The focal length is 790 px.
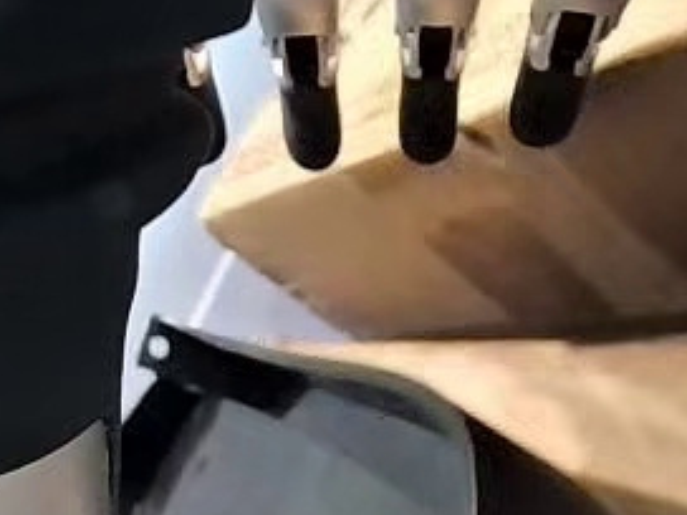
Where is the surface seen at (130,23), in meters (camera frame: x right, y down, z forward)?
(-0.014, -0.015, 0.054)

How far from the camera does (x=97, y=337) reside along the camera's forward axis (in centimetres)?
6.7

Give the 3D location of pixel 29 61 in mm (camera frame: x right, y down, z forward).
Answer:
(-19, -12, 51)

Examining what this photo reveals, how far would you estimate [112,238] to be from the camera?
6.2 centimetres

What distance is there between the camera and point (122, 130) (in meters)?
0.06

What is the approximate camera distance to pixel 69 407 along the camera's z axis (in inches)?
2.74

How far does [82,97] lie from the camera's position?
57mm

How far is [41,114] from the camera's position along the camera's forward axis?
56mm

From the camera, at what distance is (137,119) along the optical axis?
0.203 ft

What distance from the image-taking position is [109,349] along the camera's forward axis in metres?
0.07

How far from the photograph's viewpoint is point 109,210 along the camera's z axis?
0.06 metres

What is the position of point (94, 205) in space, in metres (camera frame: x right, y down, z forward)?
(-0.018, -0.004, 0.060)
